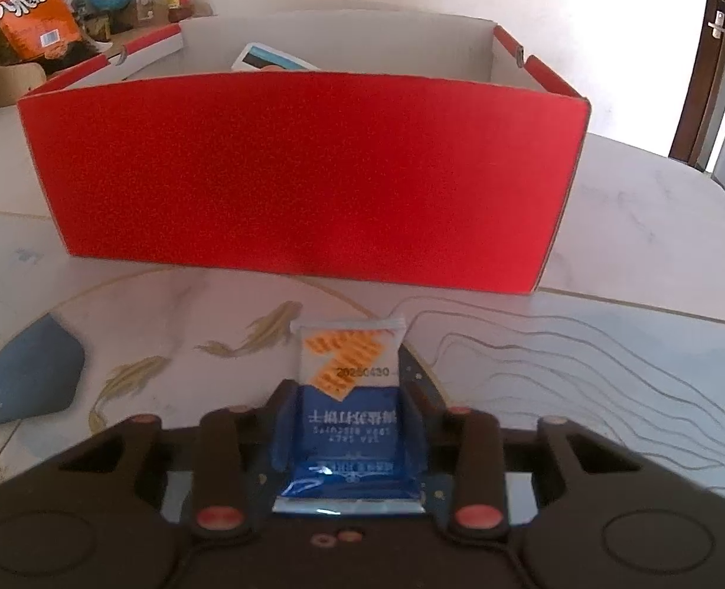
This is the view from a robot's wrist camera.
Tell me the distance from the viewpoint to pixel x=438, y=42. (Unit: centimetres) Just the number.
31.2
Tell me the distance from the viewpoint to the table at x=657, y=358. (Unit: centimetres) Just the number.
19.2
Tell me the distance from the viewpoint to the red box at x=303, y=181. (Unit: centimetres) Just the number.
18.6
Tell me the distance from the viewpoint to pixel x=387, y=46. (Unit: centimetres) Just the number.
32.0
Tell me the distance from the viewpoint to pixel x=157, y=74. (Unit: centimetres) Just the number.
29.2
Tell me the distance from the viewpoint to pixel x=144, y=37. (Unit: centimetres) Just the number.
26.7
